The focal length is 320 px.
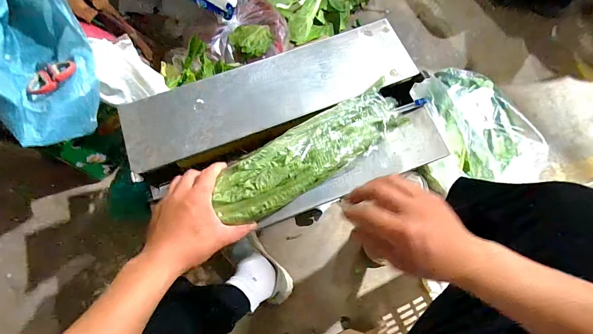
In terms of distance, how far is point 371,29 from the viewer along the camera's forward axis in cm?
57.6

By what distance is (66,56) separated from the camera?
2.061 ft

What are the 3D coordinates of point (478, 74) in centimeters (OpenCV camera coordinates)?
(57.0, -28.8, 99.1)

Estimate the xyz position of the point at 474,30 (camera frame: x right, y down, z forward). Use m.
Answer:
(0.638, -0.487, 1.133)

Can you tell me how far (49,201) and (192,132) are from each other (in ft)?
2.23

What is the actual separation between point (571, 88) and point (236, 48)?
1075mm

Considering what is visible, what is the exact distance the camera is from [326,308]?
857 mm

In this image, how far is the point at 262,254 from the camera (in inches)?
32.07

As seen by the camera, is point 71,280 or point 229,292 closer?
point 229,292

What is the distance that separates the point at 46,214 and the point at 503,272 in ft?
3.62

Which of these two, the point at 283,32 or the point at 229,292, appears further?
the point at 283,32

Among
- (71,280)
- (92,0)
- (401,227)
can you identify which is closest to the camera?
(401,227)

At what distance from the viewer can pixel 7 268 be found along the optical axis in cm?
85.9

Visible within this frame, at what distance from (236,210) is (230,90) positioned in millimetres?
233

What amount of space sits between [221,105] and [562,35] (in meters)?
1.39

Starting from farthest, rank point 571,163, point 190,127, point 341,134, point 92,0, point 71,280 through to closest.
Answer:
point 571,163
point 71,280
point 92,0
point 190,127
point 341,134

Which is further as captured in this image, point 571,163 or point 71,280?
point 571,163

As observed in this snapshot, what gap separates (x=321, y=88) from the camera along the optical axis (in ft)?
1.83

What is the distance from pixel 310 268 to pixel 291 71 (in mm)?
554

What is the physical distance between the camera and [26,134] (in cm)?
54.4

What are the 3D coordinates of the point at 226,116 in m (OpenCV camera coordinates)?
(-0.120, -0.086, 0.543)

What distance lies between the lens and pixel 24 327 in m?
0.81

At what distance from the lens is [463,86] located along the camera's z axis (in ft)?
3.11
